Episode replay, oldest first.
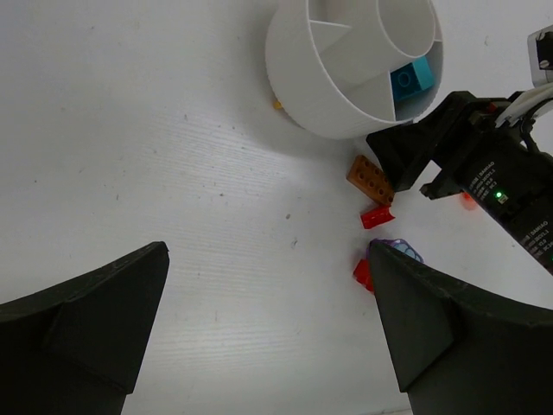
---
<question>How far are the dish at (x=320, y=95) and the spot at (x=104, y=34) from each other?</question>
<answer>17.5 cm</answer>
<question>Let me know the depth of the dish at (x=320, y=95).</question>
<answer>26.2 cm</answer>
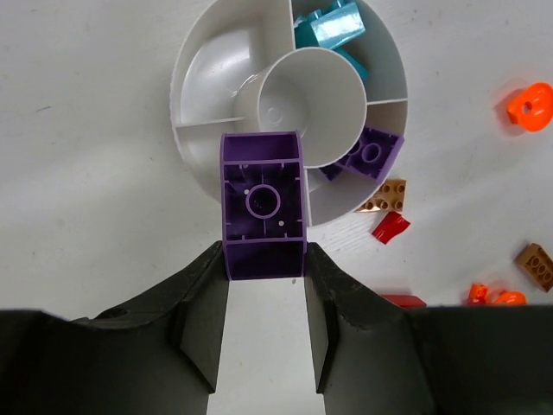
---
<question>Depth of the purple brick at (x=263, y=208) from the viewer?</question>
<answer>14.3 cm</answer>
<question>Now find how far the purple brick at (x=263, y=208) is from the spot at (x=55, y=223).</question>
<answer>21.4 cm</answer>
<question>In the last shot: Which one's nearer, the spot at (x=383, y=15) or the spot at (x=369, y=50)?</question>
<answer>The spot at (x=369, y=50)</answer>
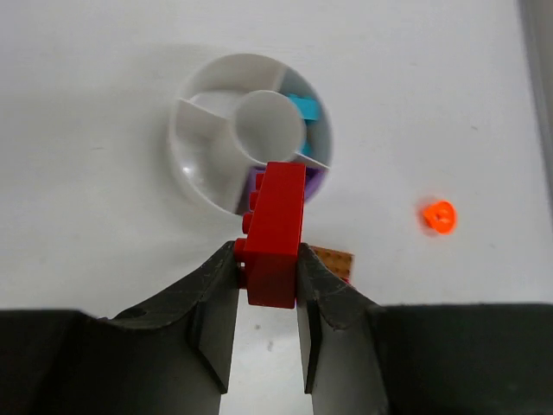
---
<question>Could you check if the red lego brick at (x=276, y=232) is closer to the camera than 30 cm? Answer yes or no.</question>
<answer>Yes</answer>
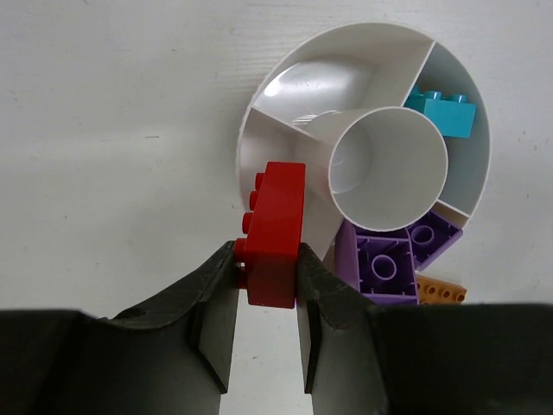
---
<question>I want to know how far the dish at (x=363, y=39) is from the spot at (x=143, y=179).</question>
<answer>18.6 cm</answer>
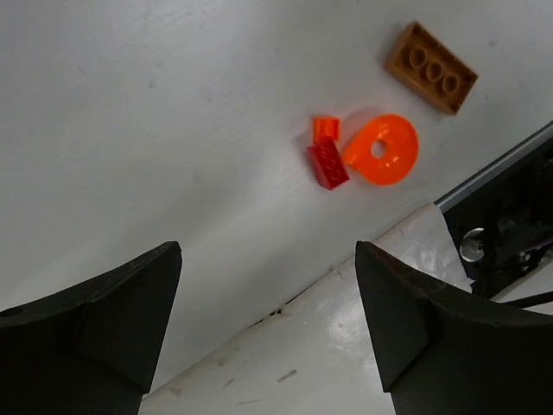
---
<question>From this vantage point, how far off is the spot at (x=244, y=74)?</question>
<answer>20.7 cm</answer>
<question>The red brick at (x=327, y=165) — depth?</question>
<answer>22.2 cm</answer>
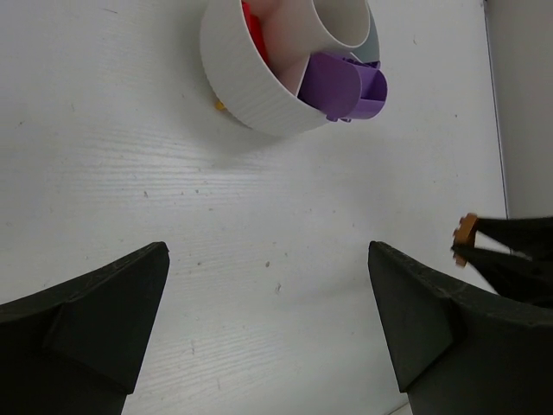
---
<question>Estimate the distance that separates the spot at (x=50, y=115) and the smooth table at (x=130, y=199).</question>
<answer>7.9 cm</answer>
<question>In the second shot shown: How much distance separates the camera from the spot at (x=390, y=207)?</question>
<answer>33.1 cm</answer>
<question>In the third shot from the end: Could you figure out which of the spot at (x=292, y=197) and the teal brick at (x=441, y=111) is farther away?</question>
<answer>The teal brick at (x=441, y=111)</answer>
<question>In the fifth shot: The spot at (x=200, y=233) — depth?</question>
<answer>22.6 cm</answer>
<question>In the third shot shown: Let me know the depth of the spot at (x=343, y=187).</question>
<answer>43.5 cm</answer>
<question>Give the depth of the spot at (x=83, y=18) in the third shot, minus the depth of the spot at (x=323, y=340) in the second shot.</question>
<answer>24.4 cm</answer>
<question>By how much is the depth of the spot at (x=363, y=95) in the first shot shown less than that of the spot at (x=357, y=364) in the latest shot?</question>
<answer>9.8 cm</answer>
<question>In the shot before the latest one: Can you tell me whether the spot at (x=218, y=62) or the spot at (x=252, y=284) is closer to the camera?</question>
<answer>The spot at (x=218, y=62)</answer>
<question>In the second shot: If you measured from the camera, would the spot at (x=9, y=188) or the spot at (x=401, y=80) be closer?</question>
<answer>The spot at (x=401, y=80)</answer>
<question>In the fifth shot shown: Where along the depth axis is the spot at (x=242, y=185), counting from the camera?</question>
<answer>22.5 cm</answer>
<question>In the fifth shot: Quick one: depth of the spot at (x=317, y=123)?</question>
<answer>22.0 cm</answer>
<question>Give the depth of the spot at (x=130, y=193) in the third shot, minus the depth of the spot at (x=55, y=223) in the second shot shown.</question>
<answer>7.1 cm</answer>
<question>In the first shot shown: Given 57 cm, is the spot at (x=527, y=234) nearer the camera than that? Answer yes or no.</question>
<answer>Yes</answer>
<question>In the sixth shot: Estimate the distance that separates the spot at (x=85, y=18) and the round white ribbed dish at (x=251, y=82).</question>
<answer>13.7 cm</answer>
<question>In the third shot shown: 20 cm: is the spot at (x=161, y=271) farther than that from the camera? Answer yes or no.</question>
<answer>Yes</answer>
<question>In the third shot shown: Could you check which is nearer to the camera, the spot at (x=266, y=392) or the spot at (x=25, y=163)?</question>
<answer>The spot at (x=25, y=163)</answer>
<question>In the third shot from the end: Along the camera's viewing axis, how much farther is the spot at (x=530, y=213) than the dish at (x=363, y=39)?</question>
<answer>12.5 cm</answer>
